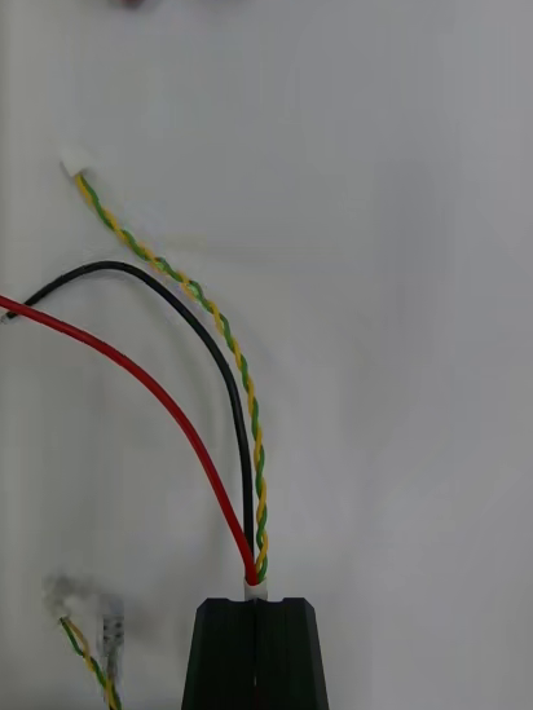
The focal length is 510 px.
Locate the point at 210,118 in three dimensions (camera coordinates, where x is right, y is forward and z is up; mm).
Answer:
(-12, 111, 52)

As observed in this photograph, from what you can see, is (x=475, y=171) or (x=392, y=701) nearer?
(x=475, y=171)

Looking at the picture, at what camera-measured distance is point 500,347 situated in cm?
12.4

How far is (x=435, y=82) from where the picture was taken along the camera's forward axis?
11.0 cm

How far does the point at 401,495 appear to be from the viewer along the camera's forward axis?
133 mm

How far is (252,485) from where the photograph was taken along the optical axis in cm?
12.9

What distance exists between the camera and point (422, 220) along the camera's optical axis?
0.383ft

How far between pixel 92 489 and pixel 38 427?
0.02 meters

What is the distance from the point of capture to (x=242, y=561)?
13.6 cm

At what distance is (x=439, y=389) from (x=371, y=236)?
0.04m

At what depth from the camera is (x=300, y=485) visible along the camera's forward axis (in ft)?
0.43

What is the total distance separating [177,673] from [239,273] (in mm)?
116

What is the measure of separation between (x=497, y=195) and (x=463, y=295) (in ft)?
0.08

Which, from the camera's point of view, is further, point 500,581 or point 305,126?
point 500,581

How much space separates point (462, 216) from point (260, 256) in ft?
0.15

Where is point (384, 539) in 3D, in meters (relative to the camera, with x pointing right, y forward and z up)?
(0.032, 0.135, -0.049)

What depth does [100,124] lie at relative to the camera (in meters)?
0.11

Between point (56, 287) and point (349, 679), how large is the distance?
135 mm

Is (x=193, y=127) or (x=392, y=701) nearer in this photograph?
(x=193, y=127)

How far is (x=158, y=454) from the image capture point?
0.13 metres

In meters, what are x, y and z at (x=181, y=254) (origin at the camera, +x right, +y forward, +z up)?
(-0.020, 0.118, 0.023)
